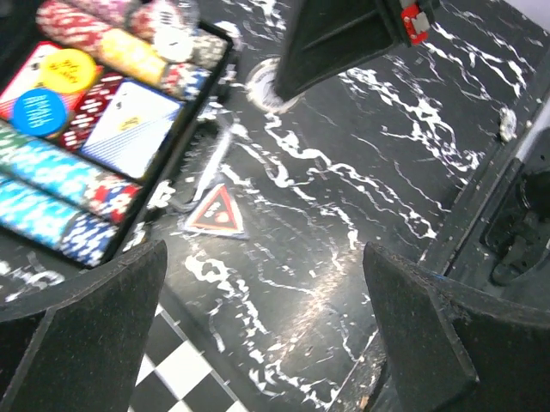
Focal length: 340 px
How far left/right must the TCP travel to sit in line with the blue chip at x=39, y=111? Answer in inches. Answer: left: 8.8
The blue chip at x=39, y=111: how far in front of the fingers, along the direction the hand points? Answer in inches. Leave out the unit. Answer: 7.8
